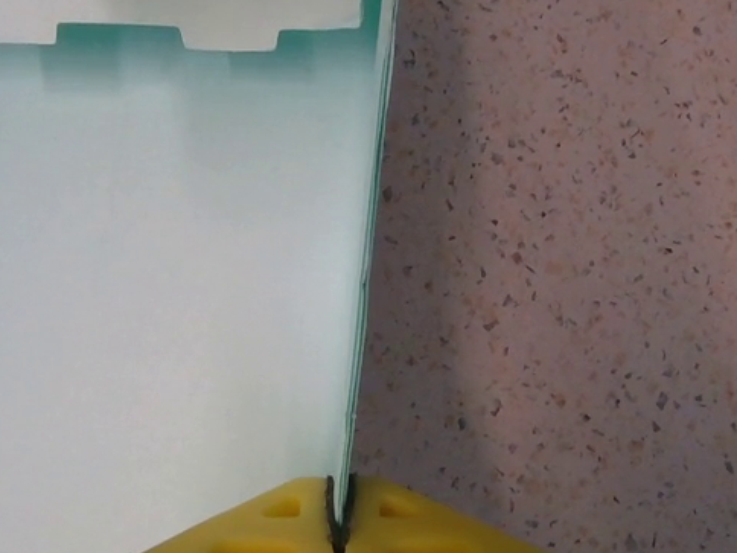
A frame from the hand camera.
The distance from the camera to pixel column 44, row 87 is 14 centimetres.
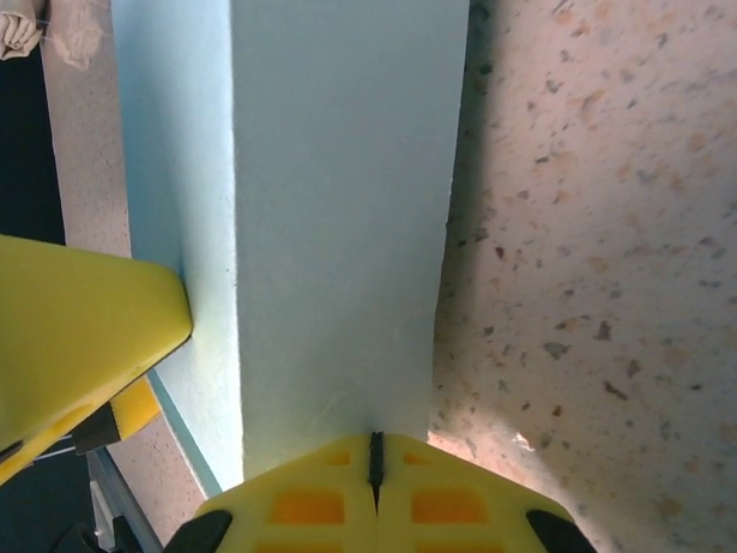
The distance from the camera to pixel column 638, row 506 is 8 centimetres.
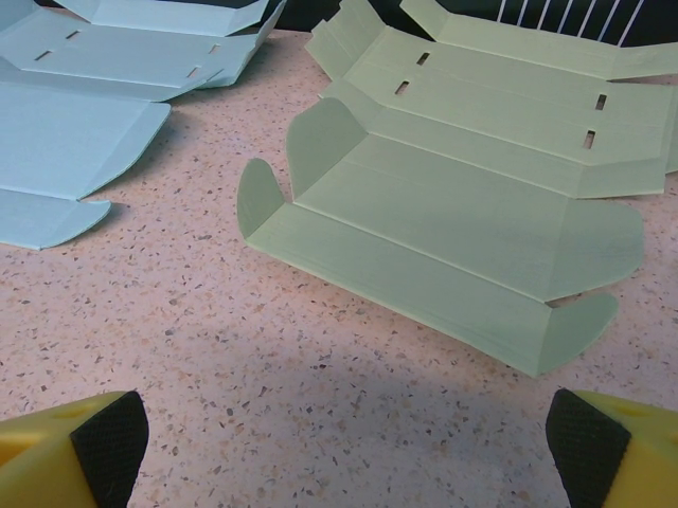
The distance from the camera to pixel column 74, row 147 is 28 centimetres.
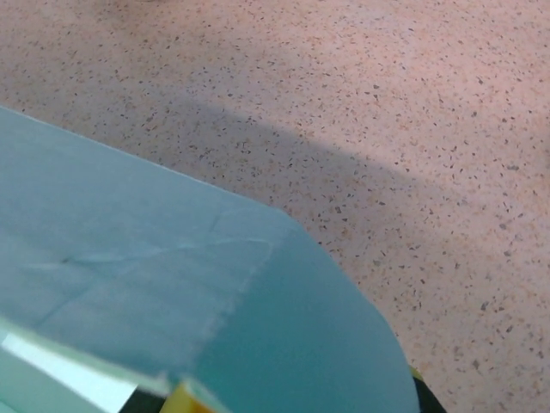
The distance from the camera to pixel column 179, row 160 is 23 centimetres.
